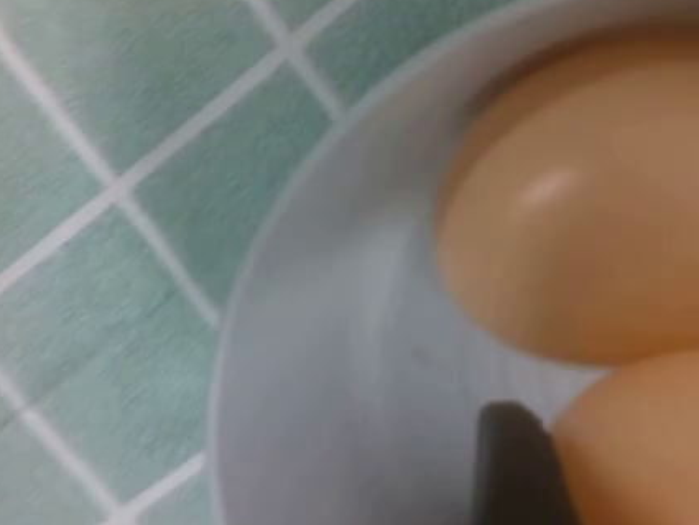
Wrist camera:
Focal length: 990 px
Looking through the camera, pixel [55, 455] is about 18.1 centimeters away.
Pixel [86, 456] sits 18.0 centimeters from the camera.
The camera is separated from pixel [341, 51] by 15.9 centimeters.
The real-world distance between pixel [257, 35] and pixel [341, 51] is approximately 1.4 centimeters.
